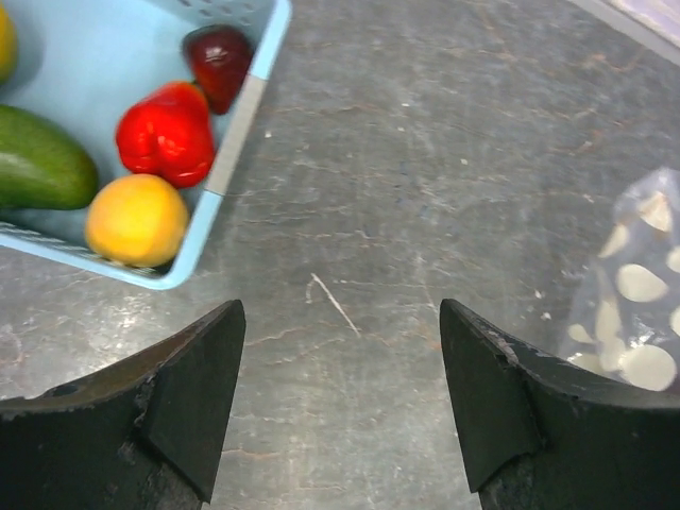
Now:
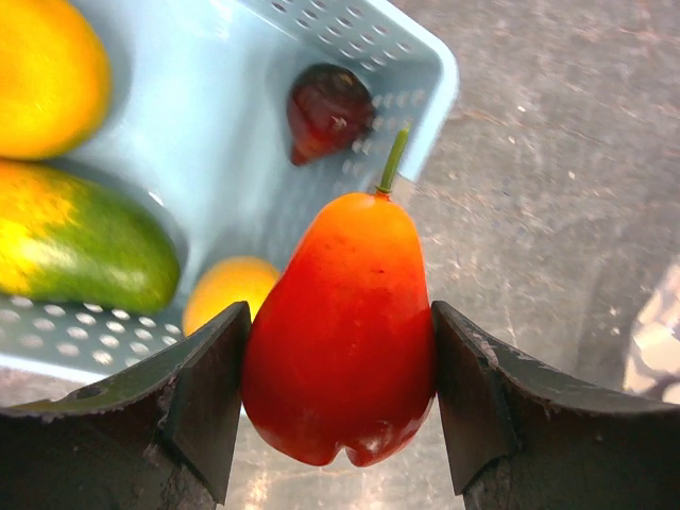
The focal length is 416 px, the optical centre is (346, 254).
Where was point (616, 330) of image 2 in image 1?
[547, 315]
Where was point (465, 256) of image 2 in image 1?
[373, 228]
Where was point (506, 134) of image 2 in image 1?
[395, 124]
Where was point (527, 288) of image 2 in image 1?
[441, 263]
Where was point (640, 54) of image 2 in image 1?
[503, 69]
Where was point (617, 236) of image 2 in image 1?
[524, 219]
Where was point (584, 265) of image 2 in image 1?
[496, 245]
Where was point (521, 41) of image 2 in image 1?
[395, 55]
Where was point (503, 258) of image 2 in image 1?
[410, 232]
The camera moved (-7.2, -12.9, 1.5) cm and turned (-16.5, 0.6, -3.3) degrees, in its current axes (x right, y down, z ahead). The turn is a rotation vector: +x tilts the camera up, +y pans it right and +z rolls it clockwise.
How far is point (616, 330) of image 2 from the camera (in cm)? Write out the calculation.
Same point in image 1: (547, 315)
Lens distortion: small
With the camera's turn undone = (547, 315) rotated by (16.5, -0.6, 3.3) degrees = (540, 206)
Parallax in y = 206 - 330 = -124 px
Pixels from centre = 206 - 254 = -48 px
Depth = (focal length * move down - pixels from centre * move ahead) / parallax = (416 * (-12.9) - (-48) * 1.5) / (-124) = (-5366.4 - (-72)) / (-124) = -5294.4 / (-124) = 42.7 cm
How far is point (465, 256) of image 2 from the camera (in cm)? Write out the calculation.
Same point in image 1: (373, 228)
Lens distortion: small
With the camera's turn undone = (373, 228) rotated by (16.5, -0.6, 3.3) degrees = (375, 104)
Parallax in y = 104 - 256 = -152 px
Pixels from centre = 104 - 254 = -150 px
Depth = (focal length * move down - pixels from centre * move ahead) / parallax = (416 * (-12.9) - (-150) * 1.5) / (-152) = (-5366.4 - (-225)) / (-152) = -5141.4 / (-152) = 33.8 cm
